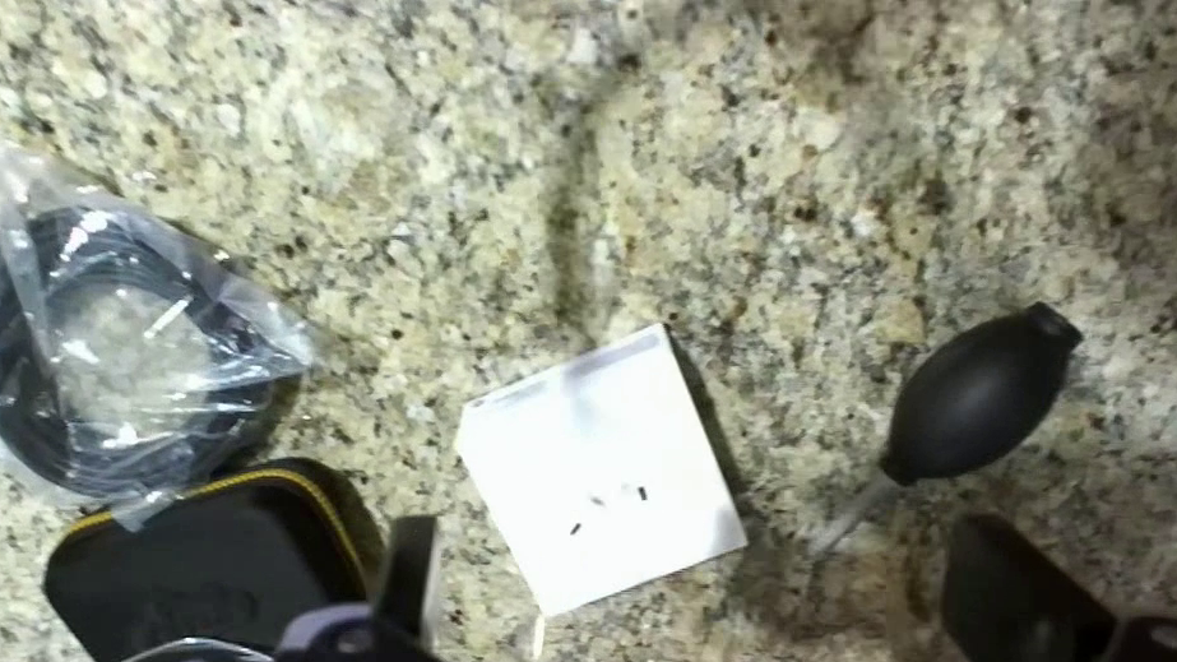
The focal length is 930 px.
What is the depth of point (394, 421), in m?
0.449
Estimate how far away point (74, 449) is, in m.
0.428
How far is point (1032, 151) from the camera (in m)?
0.390
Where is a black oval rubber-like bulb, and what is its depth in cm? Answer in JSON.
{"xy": [981, 393], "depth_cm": 38.5}
